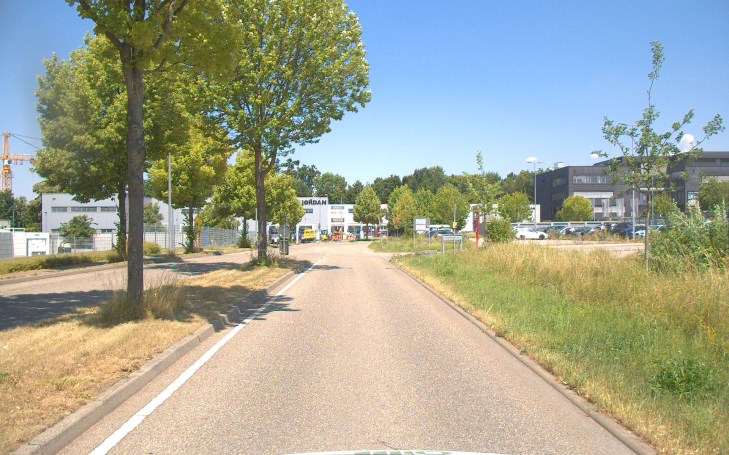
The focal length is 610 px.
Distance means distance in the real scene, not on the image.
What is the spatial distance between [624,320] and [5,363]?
795cm

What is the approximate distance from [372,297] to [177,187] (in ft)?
75.1

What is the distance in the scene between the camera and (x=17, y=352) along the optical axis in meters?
6.74

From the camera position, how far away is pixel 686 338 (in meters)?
7.31

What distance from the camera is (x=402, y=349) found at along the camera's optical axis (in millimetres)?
7755

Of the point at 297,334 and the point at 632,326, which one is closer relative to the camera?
the point at 632,326

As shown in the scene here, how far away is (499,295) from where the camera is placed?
12.0 meters

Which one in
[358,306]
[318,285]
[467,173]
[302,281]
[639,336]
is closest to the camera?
[639,336]

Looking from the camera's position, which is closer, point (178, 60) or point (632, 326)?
point (632, 326)

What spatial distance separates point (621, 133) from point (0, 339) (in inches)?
452

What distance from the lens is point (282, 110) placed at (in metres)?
19.9

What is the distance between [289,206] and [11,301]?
2660 inches

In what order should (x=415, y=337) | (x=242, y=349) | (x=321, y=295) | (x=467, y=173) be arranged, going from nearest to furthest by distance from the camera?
(x=242, y=349)
(x=415, y=337)
(x=321, y=295)
(x=467, y=173)

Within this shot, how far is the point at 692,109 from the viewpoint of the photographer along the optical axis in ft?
39.4

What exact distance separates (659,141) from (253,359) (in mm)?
9715

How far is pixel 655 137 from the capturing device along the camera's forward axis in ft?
40.8

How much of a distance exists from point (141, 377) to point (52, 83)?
21.7m

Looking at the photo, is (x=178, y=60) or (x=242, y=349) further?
(x=178, y=60)

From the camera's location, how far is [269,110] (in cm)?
2123

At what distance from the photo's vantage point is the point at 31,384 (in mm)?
5390

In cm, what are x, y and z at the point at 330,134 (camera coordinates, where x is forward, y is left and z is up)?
(2371, 155, 332)

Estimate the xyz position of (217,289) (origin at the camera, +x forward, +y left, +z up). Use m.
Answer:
(14.01, 3.50, -1.44)

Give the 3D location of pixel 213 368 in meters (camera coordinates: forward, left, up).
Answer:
(6.72, 1.73, -1.51)
